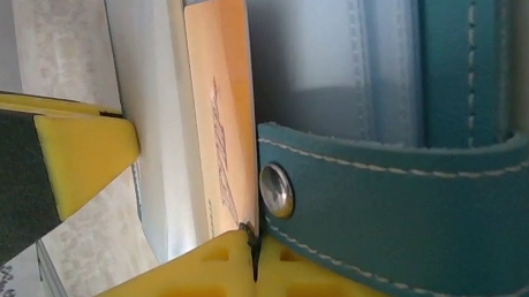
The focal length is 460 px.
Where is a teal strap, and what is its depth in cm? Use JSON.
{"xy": [430, 227], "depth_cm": 5.8}
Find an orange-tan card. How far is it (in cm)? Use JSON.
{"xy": [217, 31], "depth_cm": 9.9}
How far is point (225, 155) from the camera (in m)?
0.104
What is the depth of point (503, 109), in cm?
6.0
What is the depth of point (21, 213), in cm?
14.1
